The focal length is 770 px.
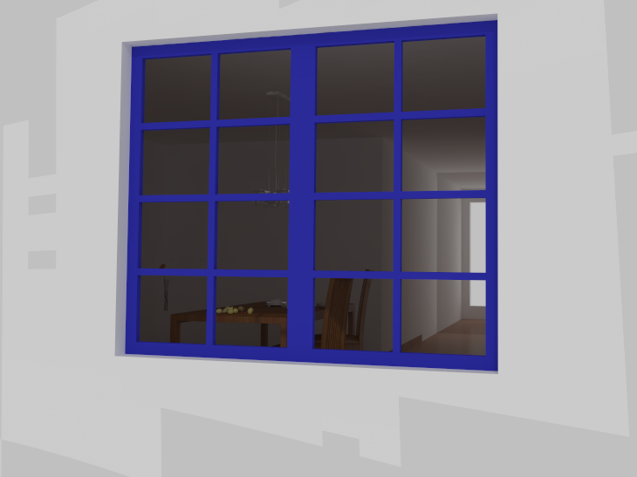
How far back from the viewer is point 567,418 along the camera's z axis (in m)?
2.92

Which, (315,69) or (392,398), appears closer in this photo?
(392,398)

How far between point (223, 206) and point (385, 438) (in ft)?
20.4

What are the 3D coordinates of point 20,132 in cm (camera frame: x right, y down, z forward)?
(-141, -51, 373)

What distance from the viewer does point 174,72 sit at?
5.67m

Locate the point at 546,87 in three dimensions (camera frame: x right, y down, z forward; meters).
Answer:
(0.89, -0.59, 2.98)

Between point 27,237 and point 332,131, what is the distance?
4863 mm

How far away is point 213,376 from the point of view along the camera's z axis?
338 cm

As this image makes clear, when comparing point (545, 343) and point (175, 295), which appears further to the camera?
point (175, 295)

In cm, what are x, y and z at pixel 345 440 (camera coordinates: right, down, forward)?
(11, 83, 319)

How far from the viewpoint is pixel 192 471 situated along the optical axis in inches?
134

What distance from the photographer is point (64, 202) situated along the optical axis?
11.9 feet

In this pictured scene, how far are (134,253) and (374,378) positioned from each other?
4.17ft

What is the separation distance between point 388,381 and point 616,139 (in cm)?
130

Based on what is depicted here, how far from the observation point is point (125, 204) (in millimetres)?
3608

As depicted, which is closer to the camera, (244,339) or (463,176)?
(244,339)

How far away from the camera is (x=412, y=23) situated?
3193mm

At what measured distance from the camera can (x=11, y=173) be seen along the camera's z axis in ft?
12.3

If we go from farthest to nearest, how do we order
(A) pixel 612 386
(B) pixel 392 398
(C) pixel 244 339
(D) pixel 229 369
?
1. (C) pixel 244 339
2. (D) pixel 229 369
3. (B) pixel 392 398
4. (A) pixel 612 386

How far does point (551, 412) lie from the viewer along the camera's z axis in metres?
2.94

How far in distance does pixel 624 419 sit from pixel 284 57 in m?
3.30

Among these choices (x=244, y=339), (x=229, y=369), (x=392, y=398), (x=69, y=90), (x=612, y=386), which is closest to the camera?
(x=612, y=386)

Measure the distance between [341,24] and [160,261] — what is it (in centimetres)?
646
